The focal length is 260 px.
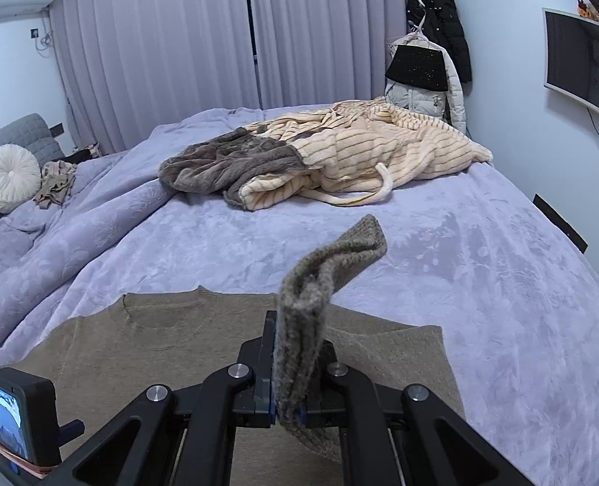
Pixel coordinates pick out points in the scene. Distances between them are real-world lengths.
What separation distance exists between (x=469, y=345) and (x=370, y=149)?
0.401 metres

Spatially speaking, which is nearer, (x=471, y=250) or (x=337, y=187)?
(x=471, y=250)

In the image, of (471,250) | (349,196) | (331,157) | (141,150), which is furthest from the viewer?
(141,150)

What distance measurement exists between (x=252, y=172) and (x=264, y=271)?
0.700 feet

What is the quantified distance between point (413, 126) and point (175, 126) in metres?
1.092

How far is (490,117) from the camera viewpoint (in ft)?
3.779

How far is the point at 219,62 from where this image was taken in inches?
50.17

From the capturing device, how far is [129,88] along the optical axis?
1.248m

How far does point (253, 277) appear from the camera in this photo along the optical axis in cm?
36.1

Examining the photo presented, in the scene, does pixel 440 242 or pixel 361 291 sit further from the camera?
pixel 440 242

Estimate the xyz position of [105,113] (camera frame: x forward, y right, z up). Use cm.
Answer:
(133.6, -135.5, 94.5)

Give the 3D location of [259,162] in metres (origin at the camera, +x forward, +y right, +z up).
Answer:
(0.475, -0.074, 0.151)

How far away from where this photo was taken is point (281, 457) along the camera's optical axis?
184 millimetres

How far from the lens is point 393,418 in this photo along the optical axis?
0.203 ft

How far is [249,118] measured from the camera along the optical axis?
42.00 inches

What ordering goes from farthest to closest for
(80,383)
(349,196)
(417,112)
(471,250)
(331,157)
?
(417,112)
(349,196)
(331,157)
(471,250)
(80,383)

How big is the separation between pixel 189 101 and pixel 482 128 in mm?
1851

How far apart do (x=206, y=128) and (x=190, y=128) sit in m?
0.095

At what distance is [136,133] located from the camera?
4.789ft

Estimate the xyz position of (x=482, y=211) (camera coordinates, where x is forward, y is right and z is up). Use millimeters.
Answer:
(431, 363, 66)

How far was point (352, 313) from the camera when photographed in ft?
0.981

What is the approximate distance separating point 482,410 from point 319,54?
5.743ft
